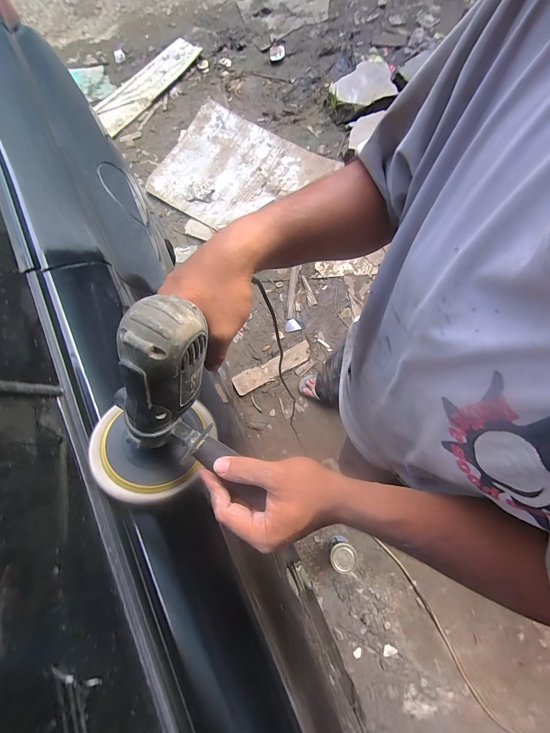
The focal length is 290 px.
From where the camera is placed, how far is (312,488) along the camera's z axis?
0.268 m

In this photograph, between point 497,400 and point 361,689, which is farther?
point 361,689

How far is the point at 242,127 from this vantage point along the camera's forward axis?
178.0 centimetres

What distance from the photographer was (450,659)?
1.187m

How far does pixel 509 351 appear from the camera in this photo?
18.2 centimetres

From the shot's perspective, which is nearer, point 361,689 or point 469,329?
point 469,329

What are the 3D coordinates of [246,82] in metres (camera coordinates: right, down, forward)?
(-0.187, -1.838, 1.859)

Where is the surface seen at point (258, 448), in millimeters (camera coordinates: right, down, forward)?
(-76, 378, 1329)

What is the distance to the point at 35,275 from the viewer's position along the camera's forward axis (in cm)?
39.0

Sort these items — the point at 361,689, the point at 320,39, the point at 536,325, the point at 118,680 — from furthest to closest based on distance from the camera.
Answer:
1. the point at 320,39
2. the point at 361,689
3. the point at 118,680
4. the point at 536,325

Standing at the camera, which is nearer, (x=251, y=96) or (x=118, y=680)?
(x=118, y=680)

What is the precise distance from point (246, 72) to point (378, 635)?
3.177 meters

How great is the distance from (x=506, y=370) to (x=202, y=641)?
580mm

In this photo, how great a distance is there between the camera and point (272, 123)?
1759 mm

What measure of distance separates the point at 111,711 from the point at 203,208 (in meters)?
1.982

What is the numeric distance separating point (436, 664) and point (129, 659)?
4.954 ft

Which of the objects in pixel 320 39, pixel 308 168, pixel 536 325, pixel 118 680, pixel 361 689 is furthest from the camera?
pixel 320 39

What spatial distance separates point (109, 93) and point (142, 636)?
9.344ft

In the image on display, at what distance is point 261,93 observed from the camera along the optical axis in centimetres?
183.2

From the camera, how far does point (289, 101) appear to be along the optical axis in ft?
5.900

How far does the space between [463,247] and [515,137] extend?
0.063m

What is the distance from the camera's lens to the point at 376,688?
3.705ft

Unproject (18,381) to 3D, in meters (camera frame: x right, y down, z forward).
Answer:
(-0.269, 0.016, 0.302)
